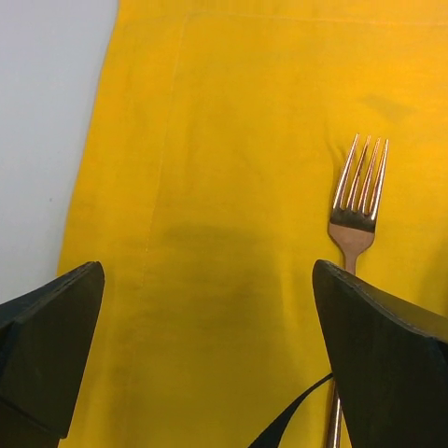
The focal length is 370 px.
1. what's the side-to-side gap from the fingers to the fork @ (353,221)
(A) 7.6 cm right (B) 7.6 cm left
A
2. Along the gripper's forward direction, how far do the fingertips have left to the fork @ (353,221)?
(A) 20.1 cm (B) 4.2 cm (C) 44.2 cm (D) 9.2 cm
B
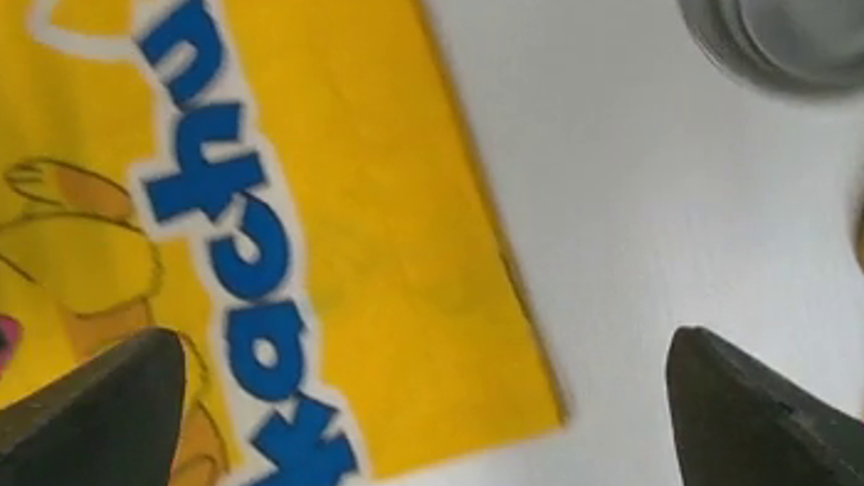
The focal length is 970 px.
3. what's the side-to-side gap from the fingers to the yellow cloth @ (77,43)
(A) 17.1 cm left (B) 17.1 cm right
A
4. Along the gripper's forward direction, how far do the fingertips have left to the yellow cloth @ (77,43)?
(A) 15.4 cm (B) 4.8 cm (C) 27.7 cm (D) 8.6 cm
C
